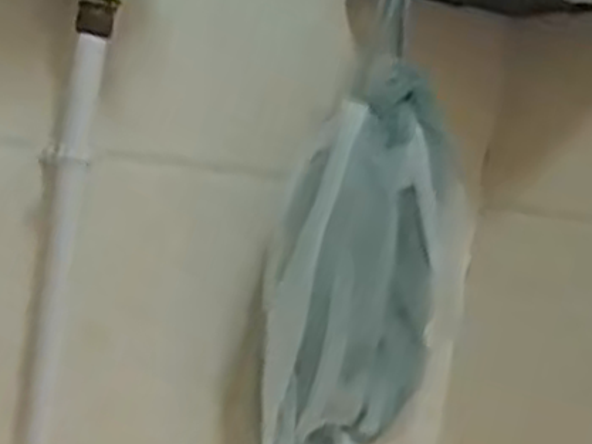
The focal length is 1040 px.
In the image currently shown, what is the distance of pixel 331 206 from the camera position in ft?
2.864

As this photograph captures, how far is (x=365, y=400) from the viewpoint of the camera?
0.920 metres

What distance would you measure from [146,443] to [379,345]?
22.8cm

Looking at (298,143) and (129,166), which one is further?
(298,143)

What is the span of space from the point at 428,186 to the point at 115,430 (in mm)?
346

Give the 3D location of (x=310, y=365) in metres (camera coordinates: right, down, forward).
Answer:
(0.012, 0.122, 0.886)

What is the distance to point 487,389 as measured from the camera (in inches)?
41.74

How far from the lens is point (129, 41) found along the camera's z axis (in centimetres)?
83.8

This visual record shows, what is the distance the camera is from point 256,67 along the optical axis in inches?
36.67

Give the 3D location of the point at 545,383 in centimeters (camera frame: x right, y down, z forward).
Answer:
(23.5, 15.3, 100.4)

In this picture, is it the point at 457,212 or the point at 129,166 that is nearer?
the point at 129,166

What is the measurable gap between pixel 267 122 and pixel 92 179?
0.192m

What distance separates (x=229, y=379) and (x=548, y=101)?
0.439m

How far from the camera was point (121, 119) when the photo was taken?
843 millimetres

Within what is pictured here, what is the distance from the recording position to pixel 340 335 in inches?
35.37

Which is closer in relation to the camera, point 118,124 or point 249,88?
point 118,124

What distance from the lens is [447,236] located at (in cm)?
94.9

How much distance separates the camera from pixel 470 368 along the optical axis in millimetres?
1072

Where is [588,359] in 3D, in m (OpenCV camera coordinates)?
(0.263, 0.125, 0.967)

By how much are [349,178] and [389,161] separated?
0.044 m

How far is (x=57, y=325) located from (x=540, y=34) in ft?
1.885
